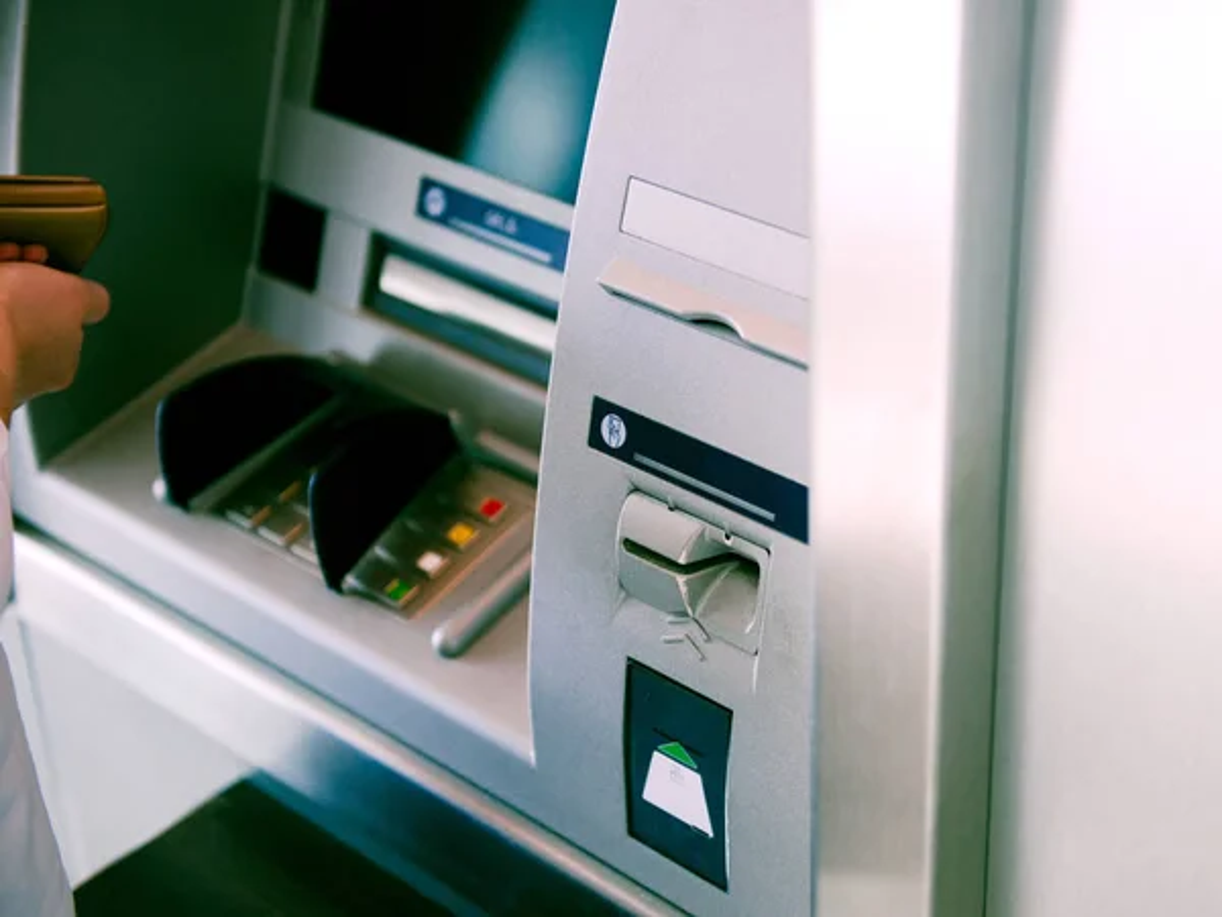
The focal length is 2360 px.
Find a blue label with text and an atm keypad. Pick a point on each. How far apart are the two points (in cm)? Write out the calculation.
Blue label with text: at (493, 225), depth ≈ 134.9 cm
Atm keypad: at (406, 538), depth ≈ 134.0 cm
Offset across the image ≈ 18.5 cm
Depth offset = 134.9 - 134.0 = 0.9 cm
Straight-line distance = √(offset across the image² + depth offset²) = √(18.5² + 0.9²) = 18.5 cm
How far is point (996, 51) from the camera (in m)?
0.923
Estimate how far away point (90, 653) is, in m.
1.433
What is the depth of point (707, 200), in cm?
103.4
